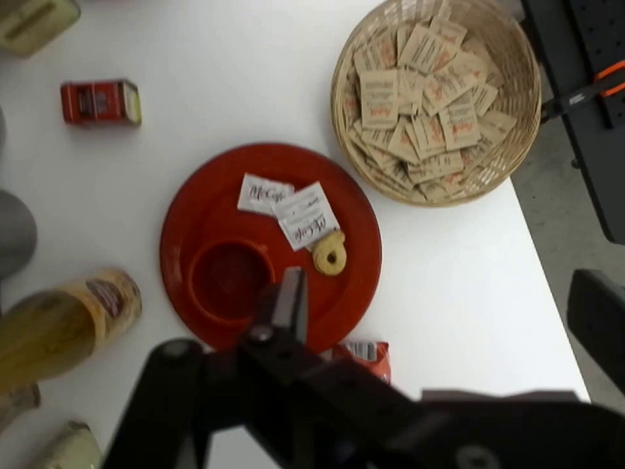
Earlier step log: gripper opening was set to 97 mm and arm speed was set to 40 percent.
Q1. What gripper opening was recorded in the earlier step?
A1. 97 mm

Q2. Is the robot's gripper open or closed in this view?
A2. It's hard to tell, because the dark, blurry gripper parts don't clearly show the gap between the fingers.

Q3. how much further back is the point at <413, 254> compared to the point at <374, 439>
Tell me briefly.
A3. 51.5 centimetres farther.

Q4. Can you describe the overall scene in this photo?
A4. A white tabletop is seen from above, with a dark robot gripper reaching in from the bottom. A reddish plate holds a small round container, some white packets and a ring-shaped snack, and a wicker basket full of paper packets sits at the upper right. A bottle, a small red box and other items are along the left side.

